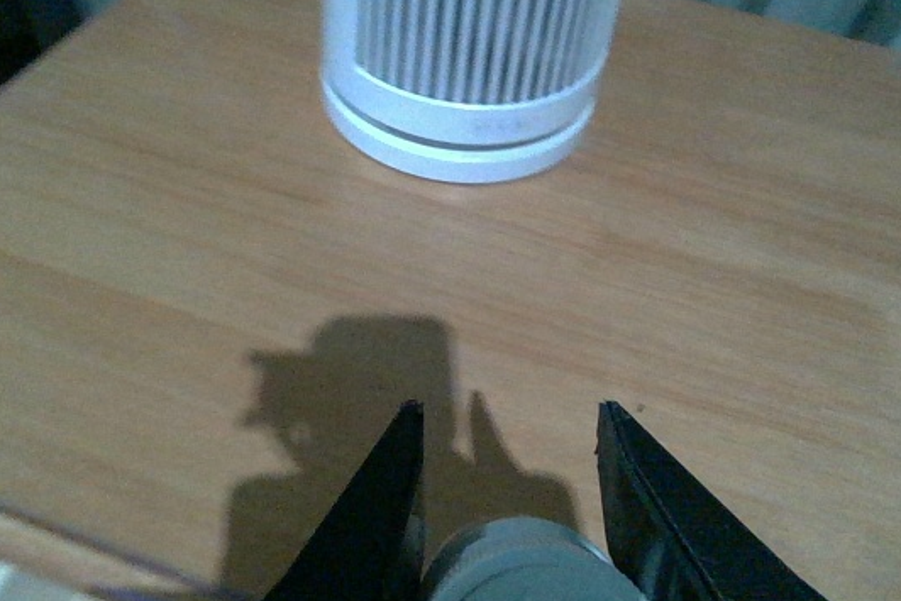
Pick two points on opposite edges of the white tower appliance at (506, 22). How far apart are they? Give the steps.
Actual size: about 11.5 cm
Edge pixels: (323, 19), (614, 24)
Size in pixels = sqrt((614 - 323)^2 + (24 - 19)^2) = 291 px
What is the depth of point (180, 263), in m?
0.239
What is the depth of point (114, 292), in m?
0.229
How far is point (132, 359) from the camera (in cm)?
21.4
